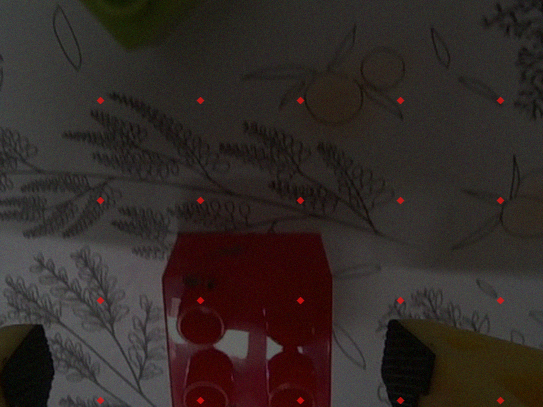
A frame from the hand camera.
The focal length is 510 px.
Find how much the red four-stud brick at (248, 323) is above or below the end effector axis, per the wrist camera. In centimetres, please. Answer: 0.4 up
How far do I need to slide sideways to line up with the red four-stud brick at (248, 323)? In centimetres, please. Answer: 0.6 right
